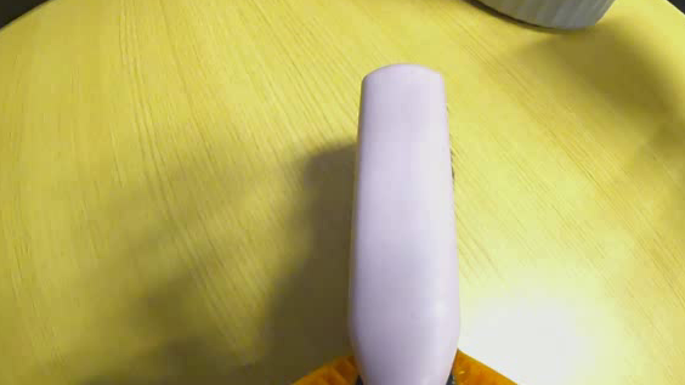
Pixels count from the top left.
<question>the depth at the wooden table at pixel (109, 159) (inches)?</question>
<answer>8 inches</answer>
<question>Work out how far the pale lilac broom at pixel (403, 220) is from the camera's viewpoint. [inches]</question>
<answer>4 inches</answer>
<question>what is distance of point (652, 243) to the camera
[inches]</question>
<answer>7 inches</answer>
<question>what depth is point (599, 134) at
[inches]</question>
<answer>9 inches</answer>
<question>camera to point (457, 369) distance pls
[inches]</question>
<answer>5 inches</answer>
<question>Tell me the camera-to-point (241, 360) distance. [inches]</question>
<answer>7 inches</answer>
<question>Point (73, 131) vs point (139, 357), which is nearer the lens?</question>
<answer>point (139, 357)</answer>
